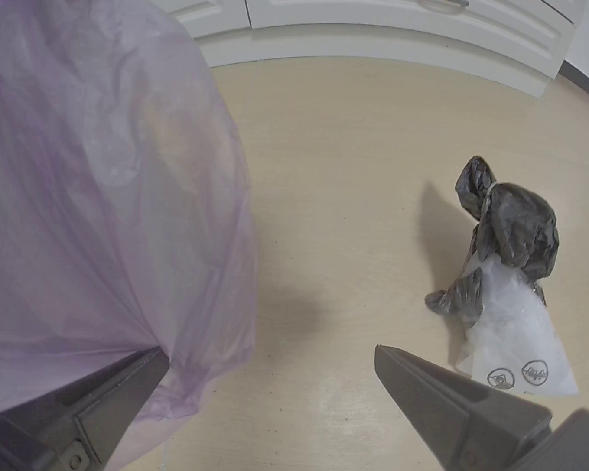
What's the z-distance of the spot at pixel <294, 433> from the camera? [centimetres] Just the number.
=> 15.5
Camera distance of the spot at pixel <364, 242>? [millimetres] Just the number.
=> 234
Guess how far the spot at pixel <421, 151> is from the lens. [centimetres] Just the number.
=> 29.1
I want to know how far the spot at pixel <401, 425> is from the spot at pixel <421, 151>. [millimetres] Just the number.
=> 324
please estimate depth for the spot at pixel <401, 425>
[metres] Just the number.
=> 0.152
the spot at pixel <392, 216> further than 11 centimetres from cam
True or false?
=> true
